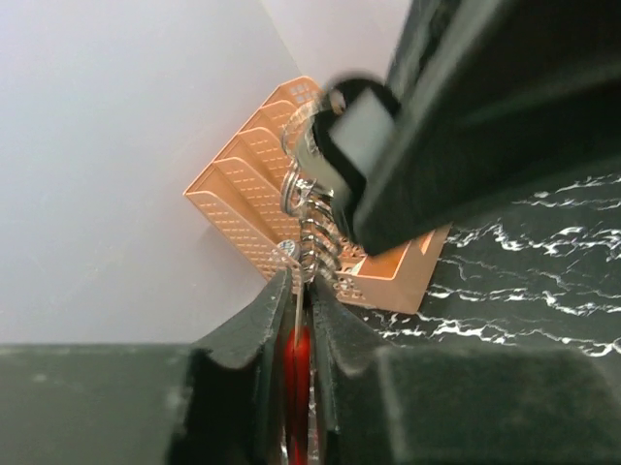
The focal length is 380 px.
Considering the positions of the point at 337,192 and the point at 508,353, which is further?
the point at 337,192

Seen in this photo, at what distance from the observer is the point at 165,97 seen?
26.50 inches

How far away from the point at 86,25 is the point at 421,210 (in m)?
0.69

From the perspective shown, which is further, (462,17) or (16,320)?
(16,320)

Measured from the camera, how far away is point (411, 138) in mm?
84

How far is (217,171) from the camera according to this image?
67.6cm

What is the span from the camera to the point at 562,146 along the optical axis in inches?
3.70

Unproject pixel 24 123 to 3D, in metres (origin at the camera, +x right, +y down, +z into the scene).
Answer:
(-0.397, -0.159, 0.535)

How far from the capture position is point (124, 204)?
631 mm

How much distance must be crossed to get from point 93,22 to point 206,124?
23.3cm

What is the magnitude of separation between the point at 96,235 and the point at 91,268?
0.173 ft

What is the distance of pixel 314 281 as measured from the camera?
0.13 m

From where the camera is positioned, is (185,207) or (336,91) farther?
(185,207)

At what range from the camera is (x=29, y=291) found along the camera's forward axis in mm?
542

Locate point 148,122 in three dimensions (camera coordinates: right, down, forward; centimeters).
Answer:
(-26.7, -19.5, 65.5)

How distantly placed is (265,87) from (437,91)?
0.80 m

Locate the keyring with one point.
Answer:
[296, 366]

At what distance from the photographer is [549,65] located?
0.281 feet
